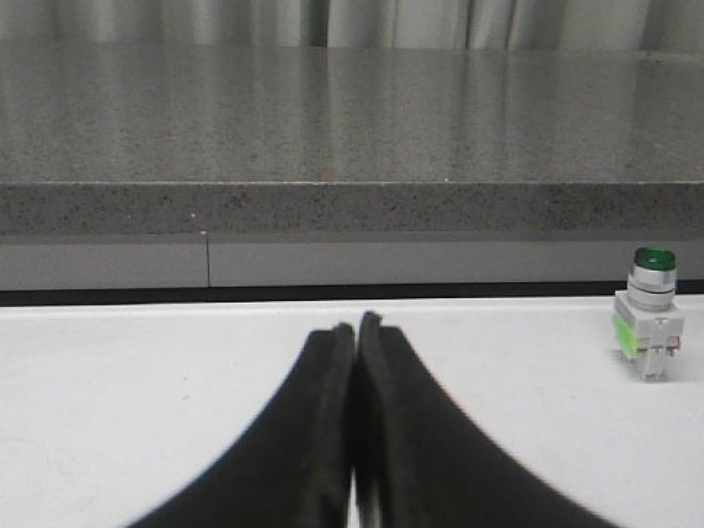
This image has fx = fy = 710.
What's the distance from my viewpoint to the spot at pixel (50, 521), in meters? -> 0.35 meters
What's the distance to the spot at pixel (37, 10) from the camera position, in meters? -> 1.07 meters
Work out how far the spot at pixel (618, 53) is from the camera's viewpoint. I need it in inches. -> 43 inches
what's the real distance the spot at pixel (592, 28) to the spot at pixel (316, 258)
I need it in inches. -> 33 inches
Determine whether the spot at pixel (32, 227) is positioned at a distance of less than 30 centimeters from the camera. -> no
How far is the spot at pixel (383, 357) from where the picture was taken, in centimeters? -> 11 centimeters
